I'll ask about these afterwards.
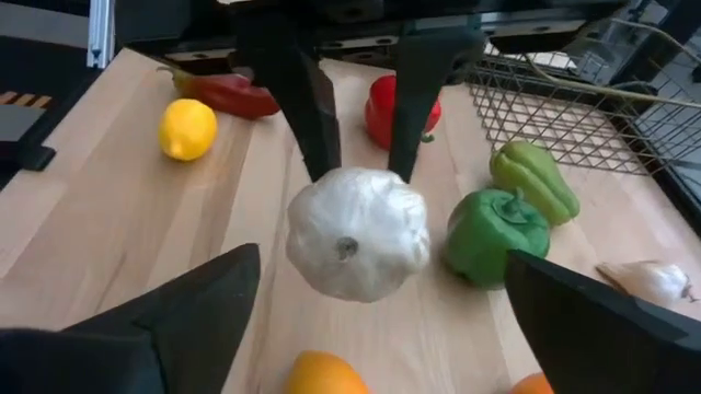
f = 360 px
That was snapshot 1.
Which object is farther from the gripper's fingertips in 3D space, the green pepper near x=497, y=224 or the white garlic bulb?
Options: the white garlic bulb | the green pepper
the green pepper
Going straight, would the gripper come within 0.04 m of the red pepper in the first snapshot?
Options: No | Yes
Yes
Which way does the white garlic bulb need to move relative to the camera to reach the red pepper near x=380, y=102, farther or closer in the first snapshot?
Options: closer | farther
farther
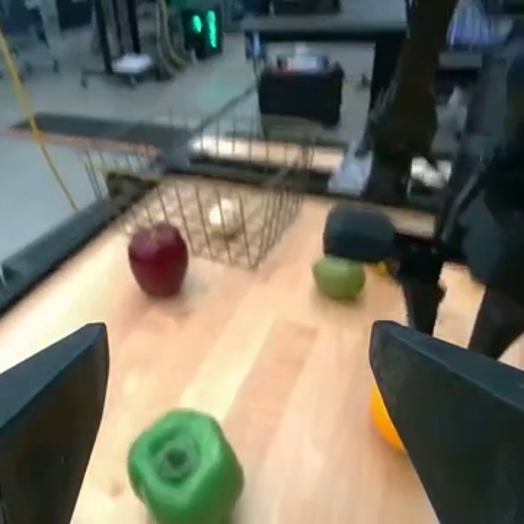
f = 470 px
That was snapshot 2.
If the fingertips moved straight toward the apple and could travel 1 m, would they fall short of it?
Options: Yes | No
No
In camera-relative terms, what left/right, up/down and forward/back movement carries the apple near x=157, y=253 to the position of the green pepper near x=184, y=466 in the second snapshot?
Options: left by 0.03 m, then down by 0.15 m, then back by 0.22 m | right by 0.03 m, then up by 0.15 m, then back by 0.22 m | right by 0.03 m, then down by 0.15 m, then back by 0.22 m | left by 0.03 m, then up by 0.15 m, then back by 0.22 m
right by 0.03 m, then down by 0.15 m, then back by 0.22 m
